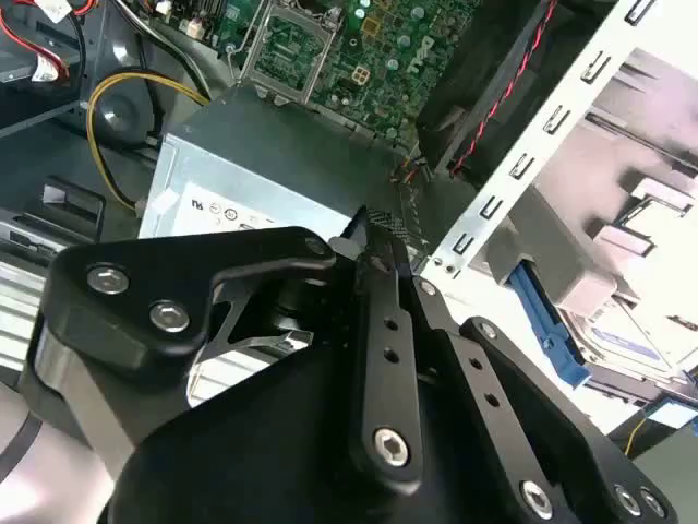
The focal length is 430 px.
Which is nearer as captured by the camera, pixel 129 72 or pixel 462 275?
pixel 129 72

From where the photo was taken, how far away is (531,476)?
0.223 feet

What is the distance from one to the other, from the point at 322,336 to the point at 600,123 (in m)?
0.30

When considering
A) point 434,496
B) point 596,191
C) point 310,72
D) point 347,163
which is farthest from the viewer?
point 596,191

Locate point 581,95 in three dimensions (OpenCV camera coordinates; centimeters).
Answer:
(9.1, -6.4, 16.7)

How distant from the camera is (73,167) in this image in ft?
1.07

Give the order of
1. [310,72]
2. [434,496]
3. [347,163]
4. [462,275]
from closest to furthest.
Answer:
[434,496], [347,163], [310,72], [462,275]

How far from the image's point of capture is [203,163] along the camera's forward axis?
0.21 metres

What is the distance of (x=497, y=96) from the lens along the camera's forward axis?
7.05 inches

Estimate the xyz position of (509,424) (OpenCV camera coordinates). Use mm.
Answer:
(30, 30, 78)

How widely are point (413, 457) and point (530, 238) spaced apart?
0.29 m

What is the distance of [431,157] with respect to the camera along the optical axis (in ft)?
0.75

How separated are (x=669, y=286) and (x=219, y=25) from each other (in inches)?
18.28

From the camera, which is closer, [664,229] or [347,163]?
[347,163]

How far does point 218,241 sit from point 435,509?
0.07m

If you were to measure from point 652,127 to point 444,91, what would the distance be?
197 millimetres

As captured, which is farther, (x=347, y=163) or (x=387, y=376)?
(x=347, y=163)

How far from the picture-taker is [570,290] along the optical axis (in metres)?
0.25

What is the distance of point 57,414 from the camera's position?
0.263ft

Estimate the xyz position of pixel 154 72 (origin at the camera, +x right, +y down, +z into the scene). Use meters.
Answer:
(-0.141, -0.137, 0.315)

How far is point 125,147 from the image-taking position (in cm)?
35.4

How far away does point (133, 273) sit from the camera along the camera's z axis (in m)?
0.08

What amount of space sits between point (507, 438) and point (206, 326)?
0.06 m
